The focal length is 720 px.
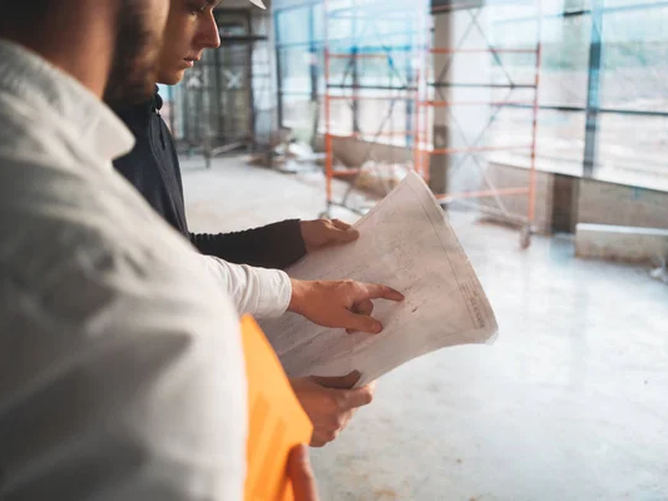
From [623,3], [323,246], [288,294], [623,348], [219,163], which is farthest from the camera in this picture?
[219,163]

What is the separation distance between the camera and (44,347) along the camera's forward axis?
0.35m

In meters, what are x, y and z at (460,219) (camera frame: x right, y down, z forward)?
(1.01, -0.24, 5.69)

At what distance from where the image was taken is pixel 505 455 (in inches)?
85.9

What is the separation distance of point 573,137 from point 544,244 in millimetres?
906

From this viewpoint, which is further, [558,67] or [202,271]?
[558,67]

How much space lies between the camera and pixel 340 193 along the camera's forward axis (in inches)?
291

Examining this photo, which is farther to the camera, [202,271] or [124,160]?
[124,160]

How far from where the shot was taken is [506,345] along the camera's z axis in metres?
3.08

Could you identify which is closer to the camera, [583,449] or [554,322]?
[583,449]

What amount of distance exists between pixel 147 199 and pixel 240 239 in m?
0.23

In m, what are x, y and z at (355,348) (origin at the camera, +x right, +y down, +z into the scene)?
(0.03, 0.15, 1.08)

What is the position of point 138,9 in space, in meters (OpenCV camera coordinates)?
(-0.13, -0.16, 0.49)

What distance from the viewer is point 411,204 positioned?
3.70 ft

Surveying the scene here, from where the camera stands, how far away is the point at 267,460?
576 mm

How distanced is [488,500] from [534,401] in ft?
2.20

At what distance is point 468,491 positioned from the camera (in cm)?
201

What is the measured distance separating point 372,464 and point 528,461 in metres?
0.47

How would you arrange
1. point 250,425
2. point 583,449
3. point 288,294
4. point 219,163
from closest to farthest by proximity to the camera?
point 250,425 < point 288,294 < point 583,449 < point 219,163

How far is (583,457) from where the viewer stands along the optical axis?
85.1 inches

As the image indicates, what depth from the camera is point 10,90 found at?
40cm

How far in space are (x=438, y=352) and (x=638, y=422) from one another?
89 centimetres

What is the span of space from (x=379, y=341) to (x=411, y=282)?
0.34 ft
